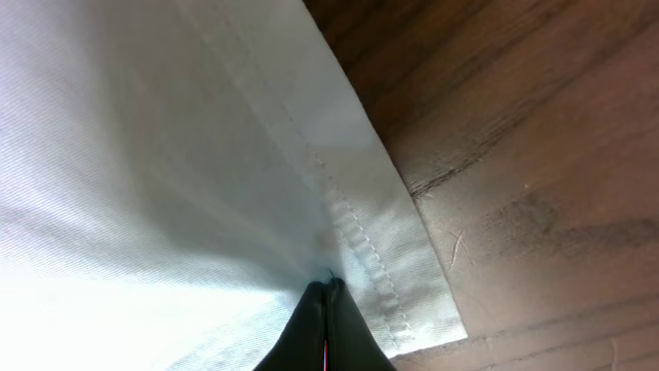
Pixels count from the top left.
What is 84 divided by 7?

84 divided by 7 is 12.

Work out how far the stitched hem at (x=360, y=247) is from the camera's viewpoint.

Approximately 89 millimetres

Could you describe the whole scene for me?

A whitish-grey cloth covers most of the left side, with a line of stitching running along its edge. Brown wood with dark grain shows on the right. The pointed black tips of a gripper reach in from the bottom, and the lower left of the cloth is brightly lit.

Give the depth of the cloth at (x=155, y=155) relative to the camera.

Approximately 79 millimetres

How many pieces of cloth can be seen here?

There is one piece of cloth.

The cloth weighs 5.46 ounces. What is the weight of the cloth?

The cloth weighs 5.46 ounces.

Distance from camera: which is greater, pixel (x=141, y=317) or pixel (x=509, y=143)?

Pixel (x=141, y=317)

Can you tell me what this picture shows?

It shows a close-up of a pale cloth with a stitched edge on a brown wooden surface, with dark gripper tips at the bottom.

